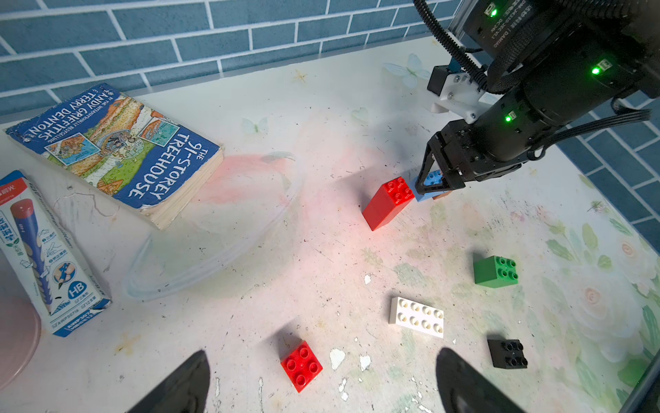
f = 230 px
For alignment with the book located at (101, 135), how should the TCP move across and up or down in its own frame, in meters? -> Left by 0.282 m, up by 0.046 m.
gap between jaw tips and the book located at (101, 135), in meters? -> ~0.378 m.
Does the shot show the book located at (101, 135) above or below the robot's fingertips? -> Above.
